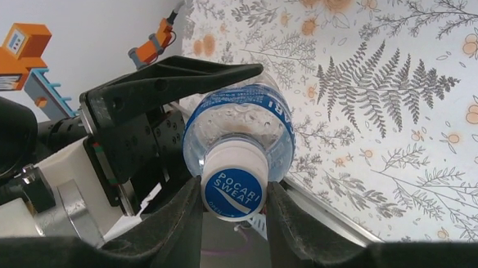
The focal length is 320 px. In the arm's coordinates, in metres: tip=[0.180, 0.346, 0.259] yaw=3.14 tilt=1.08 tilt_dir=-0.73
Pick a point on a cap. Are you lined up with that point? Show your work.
Cap: at (234, 185)
Spot straight below the gripper: (458, 128)
Offset right in the picture ≈ 0.011 m (as if seen from straight overhead; perspective puts the point's pixel left of the landing spot)
Offset up in the picture ≈ 0.005 m (as if seen from straight overhead; perspective puts the point's pixel below the landing spot)
Picture right, in the arm's axes = (cos(yaw), sin(yaw)) = (cos(3.14), sin(3.14)) = (-1.000, 0.002)
Picture up, in the arm's axes = (-sin(yaw), cos(yaw)) = (-0.002, -1.000)
Move = offset right × picture right + offset up × picture up = 0.011 × (-1.000, 0.002) + 0.005 × (-0.002, -1.000) = (-0.011, -0.005) m
Goal = tip + move = (0.180, 0.346) + (-0.011, -0.005) = (0.169, 0.341) m
Length of the move = √((-0.011)² + (-0.005)²) = 0.012 m
Lined up (within 0.02 m)? 0.012 < 0.02, so yes
